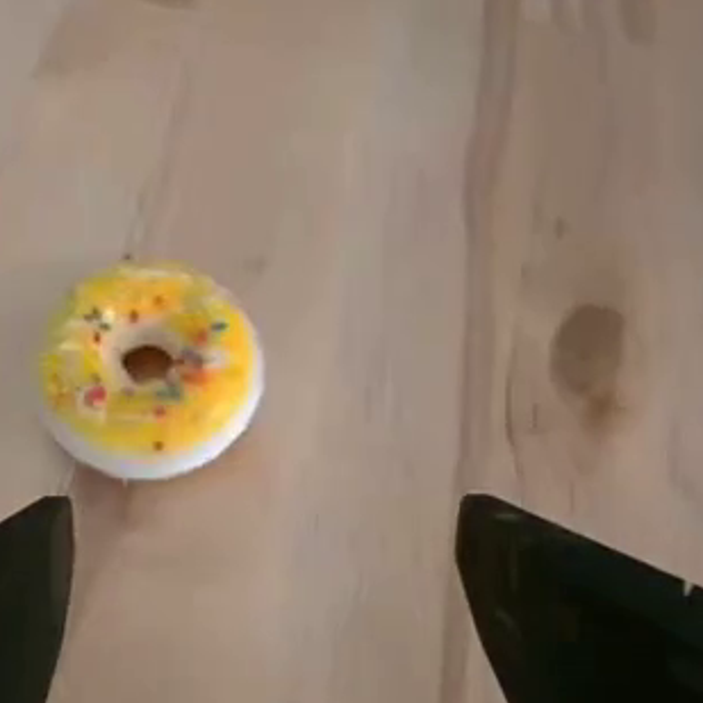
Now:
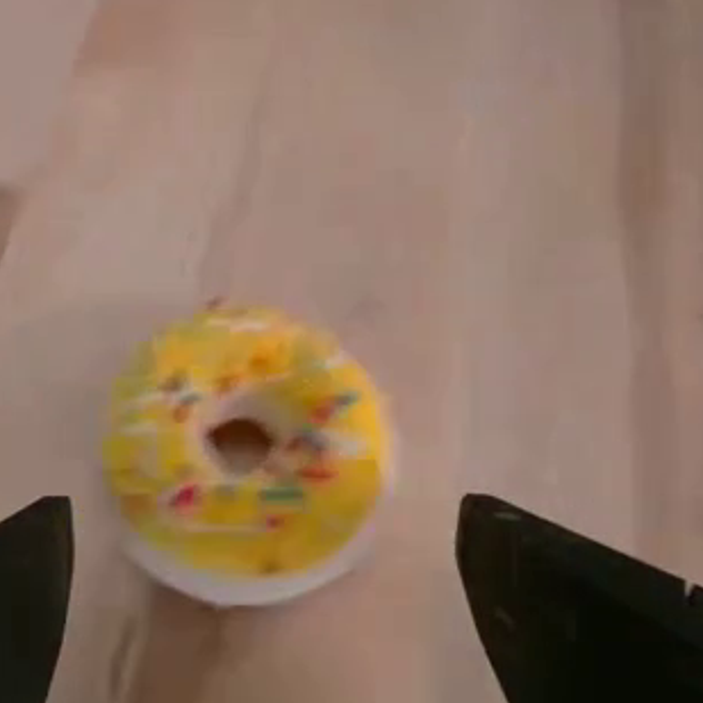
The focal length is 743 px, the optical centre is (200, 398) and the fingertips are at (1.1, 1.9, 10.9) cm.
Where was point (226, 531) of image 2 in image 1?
[127, 419]
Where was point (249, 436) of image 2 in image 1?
[154, 358]
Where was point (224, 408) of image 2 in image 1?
[134, 335]
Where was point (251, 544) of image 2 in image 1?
[145, 430]
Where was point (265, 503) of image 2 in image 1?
[155, 399]
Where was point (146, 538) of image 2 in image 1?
[70, 427]
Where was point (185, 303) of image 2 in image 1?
[113, 261]
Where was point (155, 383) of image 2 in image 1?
[79, 314]
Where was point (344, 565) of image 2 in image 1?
[218, 446]
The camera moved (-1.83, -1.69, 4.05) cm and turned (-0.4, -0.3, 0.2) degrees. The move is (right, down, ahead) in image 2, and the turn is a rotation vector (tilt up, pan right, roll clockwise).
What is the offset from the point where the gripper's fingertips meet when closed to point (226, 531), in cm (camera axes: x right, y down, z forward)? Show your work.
In image 1: (127, 419)
Lens distortion: small
Corrected for the turn = (127, 419) rotated by (0.4, 0.3, -0.2) degrees = (131, 414)
Shift in y = 414 - 531 = -117 px
Pixels from centre = 414 - 398 = 16 px
Depth = (focal length * move down - pixels from centre * move ahead) / shift = (743 * (-1.69) - 16 * 4.05) / (-117) = (-1255.67 - 64.8) / (-117) = -1320.47 / (-117) = 11.3 cm
Right of the camera = (x - centre x) * depth / focal length = (226 - 200) * 11.3 / 743 = 0.4 cm
Down from the camera = (y - centre y) * depth / focal length = (531 - 398) * 11.3 / 743 = 2.0 cm
From the fingertips = (right, down, depth) - fingertips = (0.4, 2.0, 11.3) - (1.1, 1.9, 10.9) = (-0.7, 0.1, 0.4) cm
Between the fingers? yes
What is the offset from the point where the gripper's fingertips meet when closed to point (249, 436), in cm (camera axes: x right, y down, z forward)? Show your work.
In image 1: (154, 358)
Lens distortion: small
Corrected for the turn = (154, 358) rotated by (0.4, 0.3, -0.2) degrees = (158, 353)
Shift in x = 158 - 249 = -91 px
Pixels from centre = 158 - 200 = -42 px
Depth = (focal length * move right - pixels from centre * move ahead) / shift = (743 * (-1.83) - (-42) * 4.05) / (-91) = (-1359.69 - (-170.1)) / (-91) = -1189.59 / (-91) = 13.1 cm
Right of the camera = (x - centre x) * depth / focal length = (249 - 200) * 13.1 / 743 = 0.9 cm
Down from the camera = (y - centre y) * depth / focal length = (436 - 398) * 13.1 / 743 = 0.7 cm
From the fingertips = (right, down, depth) - fingertips = (0.9, 0.7, 13.1) - (1.1, 1.9, 10.9) = (-0.2, -1.2, 2.2) cm
Between the fingers? no
